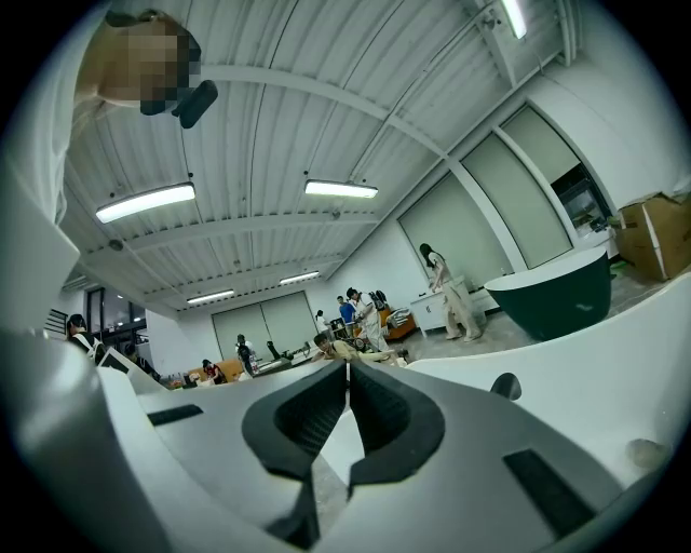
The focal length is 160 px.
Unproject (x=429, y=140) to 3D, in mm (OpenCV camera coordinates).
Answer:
(1184, -1995, 1820)

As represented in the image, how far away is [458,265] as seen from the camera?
2.693 meters

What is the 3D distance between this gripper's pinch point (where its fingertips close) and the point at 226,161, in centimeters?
219.7

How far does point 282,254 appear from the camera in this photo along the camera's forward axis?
147.01 inches

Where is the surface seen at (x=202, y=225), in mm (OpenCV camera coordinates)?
(-2063, -746, 1806)

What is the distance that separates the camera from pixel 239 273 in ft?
11.713

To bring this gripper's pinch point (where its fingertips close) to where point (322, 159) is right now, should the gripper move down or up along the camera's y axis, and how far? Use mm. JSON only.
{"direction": "up", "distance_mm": 1590}

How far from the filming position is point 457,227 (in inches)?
100.67

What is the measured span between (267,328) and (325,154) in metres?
4.801

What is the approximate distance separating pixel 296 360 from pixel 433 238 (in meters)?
5.177

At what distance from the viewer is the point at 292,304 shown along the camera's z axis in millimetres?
5083

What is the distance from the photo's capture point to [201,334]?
3743 millimetres

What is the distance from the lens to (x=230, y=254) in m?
2.831

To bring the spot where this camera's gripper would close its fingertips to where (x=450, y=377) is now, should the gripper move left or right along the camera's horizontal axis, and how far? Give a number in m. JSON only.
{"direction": "right", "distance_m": 0.534}

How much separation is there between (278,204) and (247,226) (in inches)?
22.06

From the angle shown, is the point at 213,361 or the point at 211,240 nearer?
the point at 211,240

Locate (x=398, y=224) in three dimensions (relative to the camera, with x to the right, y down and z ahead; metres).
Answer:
(1.165, -1.223, 3.534)

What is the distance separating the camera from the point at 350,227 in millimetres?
3831

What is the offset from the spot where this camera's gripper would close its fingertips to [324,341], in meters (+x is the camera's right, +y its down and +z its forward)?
(-0.322, 0.850, 2.090)

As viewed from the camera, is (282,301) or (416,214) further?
(282,301)

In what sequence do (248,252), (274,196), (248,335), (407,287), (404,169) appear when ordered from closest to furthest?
(274,196)
(404,169)
(248,252)
(407,287)
(248,335)

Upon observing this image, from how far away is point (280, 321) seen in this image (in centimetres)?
477.5

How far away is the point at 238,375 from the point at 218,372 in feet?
1.909

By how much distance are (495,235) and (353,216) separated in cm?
261.4

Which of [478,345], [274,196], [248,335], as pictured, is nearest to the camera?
[478,345]

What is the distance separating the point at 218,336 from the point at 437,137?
22.939 feet

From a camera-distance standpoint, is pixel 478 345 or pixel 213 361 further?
pixel 213 361
